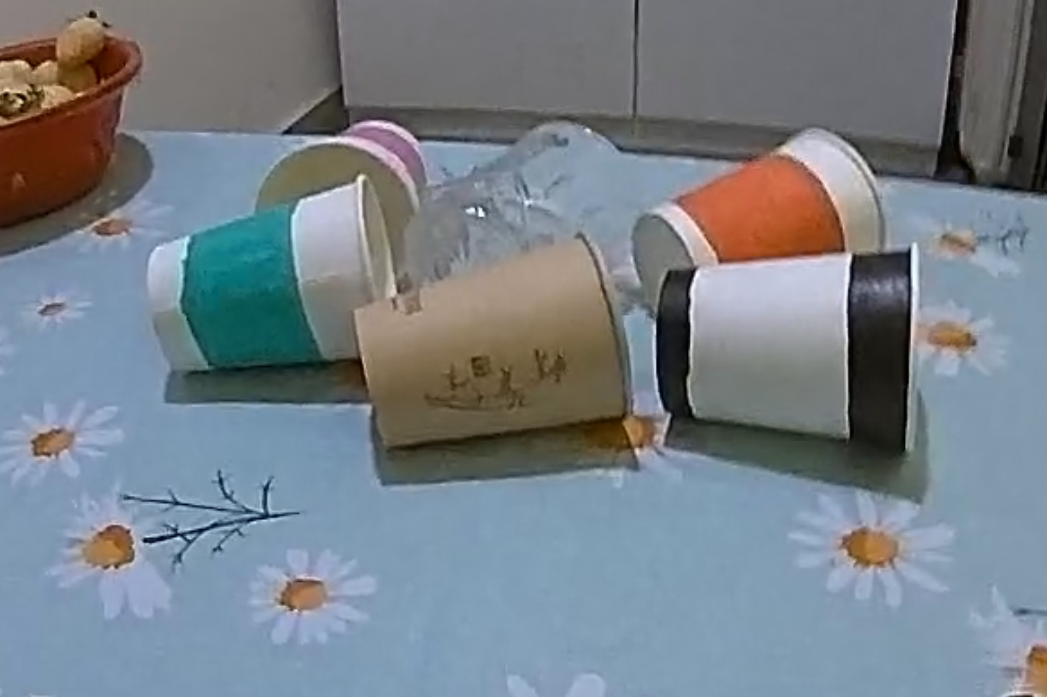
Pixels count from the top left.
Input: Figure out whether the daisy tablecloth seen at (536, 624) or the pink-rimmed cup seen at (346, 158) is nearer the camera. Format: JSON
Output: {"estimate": "daisy tablecloth"}
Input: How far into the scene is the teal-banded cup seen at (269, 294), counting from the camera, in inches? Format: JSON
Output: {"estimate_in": 16.1}
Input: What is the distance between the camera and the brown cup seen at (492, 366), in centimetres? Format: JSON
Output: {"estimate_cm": 36.7}
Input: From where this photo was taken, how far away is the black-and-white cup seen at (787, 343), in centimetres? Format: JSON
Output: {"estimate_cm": 36.4}
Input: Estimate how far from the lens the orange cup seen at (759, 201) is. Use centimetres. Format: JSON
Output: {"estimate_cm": 43.7}
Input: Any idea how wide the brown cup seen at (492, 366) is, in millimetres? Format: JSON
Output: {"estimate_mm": 60}
